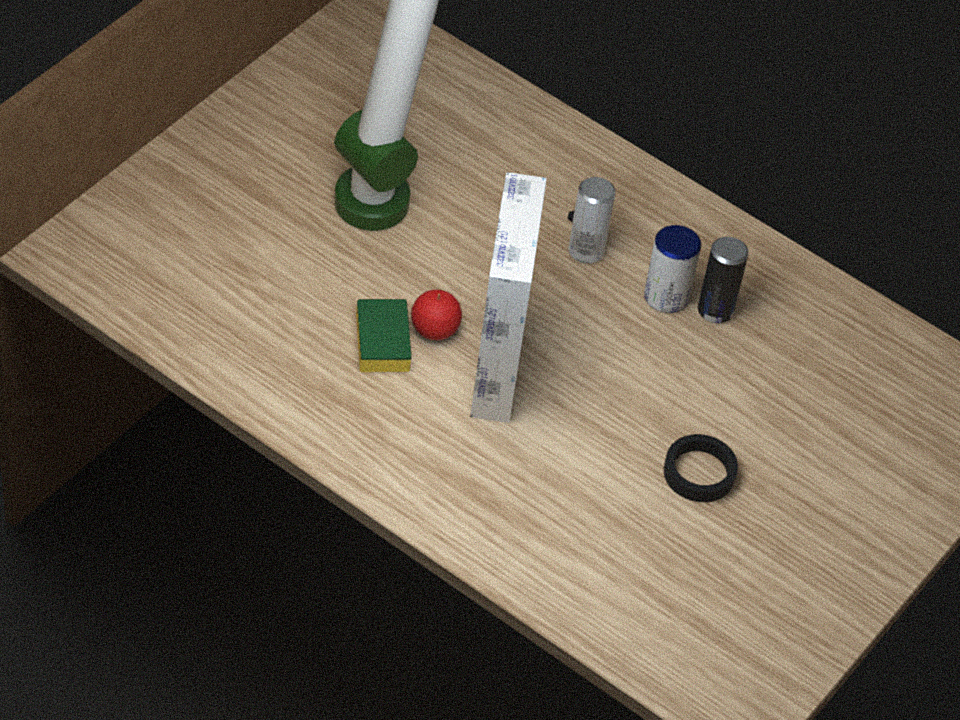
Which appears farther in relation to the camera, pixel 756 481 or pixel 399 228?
pixel 399 228

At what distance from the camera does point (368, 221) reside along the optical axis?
3.807 metres

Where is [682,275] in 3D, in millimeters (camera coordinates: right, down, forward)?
(285, -119, 3712)

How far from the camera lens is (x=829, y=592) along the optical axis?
11.437 ft

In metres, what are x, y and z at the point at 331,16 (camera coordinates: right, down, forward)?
(-0.232, -0.536, 4.110)

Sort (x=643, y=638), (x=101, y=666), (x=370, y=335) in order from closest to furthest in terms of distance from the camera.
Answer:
(x=643, y=638)
(x=370, y=335)
(x=101, y=666)

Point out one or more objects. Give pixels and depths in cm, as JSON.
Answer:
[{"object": "sponge", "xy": [383, 335], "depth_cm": 365.9}, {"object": "box", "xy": [507, 296], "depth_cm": 342.3}]

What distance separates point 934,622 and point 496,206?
102.7 centimetres

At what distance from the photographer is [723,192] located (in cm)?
482.2

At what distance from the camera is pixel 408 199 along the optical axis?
150.82 inches

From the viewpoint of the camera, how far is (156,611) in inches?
162.43

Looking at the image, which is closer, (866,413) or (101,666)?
(866,413)

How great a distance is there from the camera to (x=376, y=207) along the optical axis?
12.502ft

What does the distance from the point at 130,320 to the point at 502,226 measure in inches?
22.68

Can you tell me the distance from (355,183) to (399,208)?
74 mm

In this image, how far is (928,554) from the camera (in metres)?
3.541

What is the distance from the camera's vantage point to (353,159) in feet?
12.305

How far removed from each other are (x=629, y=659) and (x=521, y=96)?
40.41 inches
